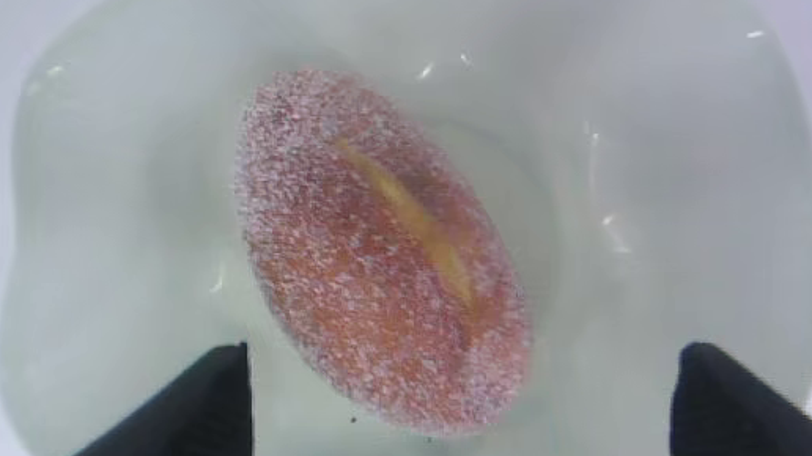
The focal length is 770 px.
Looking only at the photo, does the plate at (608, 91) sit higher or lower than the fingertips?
higher

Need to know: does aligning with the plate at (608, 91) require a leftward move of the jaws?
no

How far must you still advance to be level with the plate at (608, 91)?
13.0 centimeters

